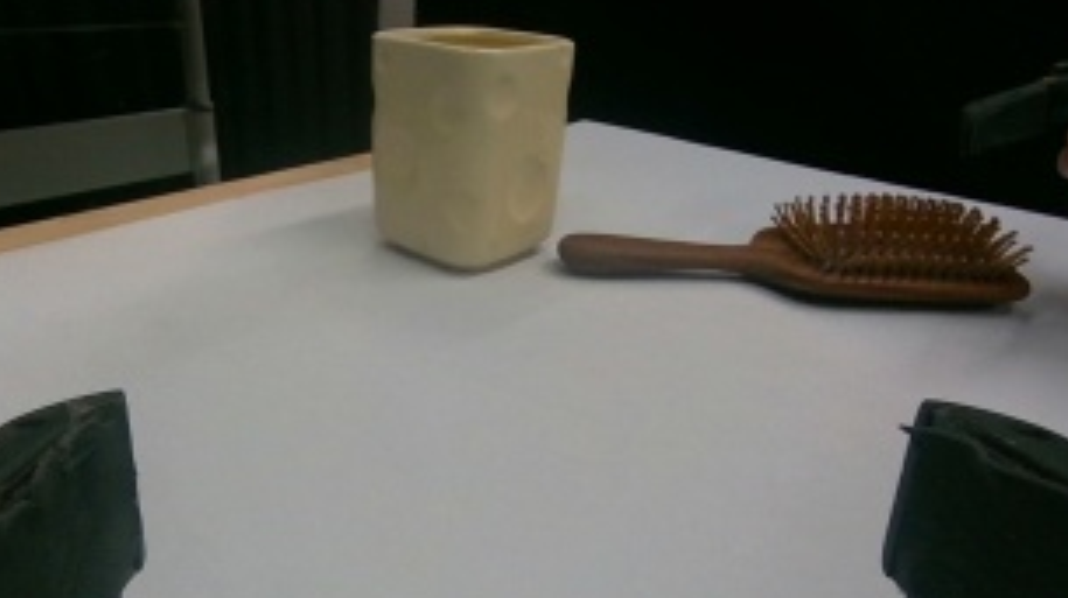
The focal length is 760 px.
Prompt: For an arm entering from the right edge of the camera's view, which of the hairbrush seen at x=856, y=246 or the cup is first in line?
Response: the hairbrush

Prompt: Nudging the hairbrush so it sits nearer the image's vertical centre line means moving it which way, left or right?
Response: left

Prompt: If you slide a card upward over the picture from the bottom, which of the hairbrush or the cup disappears later?
Response: the cup

